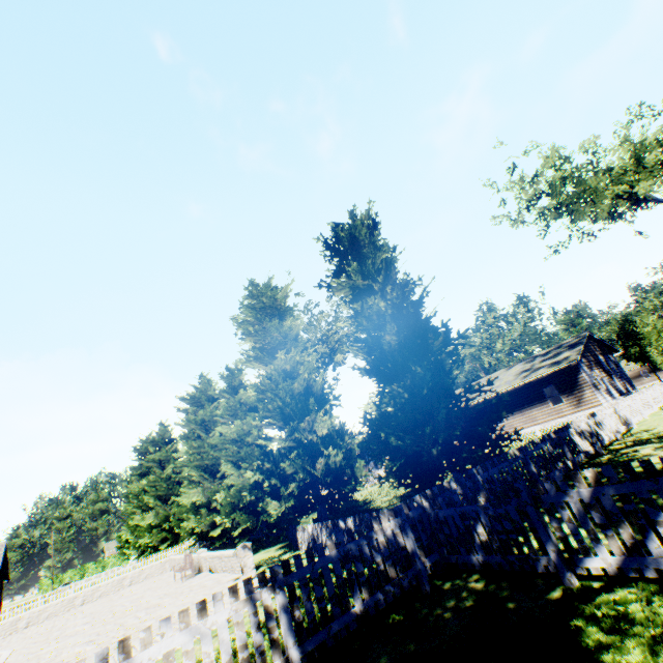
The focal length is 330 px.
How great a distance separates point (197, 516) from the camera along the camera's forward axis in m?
20.2

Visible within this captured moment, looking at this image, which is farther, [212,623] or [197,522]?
[197,522]

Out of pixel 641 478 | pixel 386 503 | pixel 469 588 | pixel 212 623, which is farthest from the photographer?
pixel 386 503

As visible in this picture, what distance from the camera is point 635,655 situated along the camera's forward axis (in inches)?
119

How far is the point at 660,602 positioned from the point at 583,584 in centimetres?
94

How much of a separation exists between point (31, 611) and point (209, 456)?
1231 cm

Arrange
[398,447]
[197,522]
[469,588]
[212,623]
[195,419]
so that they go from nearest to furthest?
[212,623], [469,588], [398,447], [197,522], [195,419]

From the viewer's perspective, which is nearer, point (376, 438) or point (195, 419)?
point (376, 438)

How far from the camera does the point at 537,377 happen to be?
2656cm

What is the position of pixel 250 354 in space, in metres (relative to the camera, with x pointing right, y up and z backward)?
(-4.48, -1.29, -18.28)

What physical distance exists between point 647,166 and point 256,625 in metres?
31.8

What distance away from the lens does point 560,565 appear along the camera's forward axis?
465 centimetres

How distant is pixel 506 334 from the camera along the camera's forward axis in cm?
5494

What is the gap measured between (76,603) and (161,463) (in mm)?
12075

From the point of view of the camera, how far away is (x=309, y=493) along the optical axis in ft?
50.2

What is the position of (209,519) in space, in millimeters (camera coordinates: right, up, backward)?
(-7568, -11689, -20609)

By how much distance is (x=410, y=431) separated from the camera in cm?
1028

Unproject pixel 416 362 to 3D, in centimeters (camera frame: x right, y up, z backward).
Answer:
(307, -110, -1189)

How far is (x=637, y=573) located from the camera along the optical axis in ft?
13.3

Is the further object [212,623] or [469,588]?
[469,588]

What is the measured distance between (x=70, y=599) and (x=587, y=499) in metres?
28.3

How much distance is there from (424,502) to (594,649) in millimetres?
3615

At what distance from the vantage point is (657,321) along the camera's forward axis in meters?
39.3
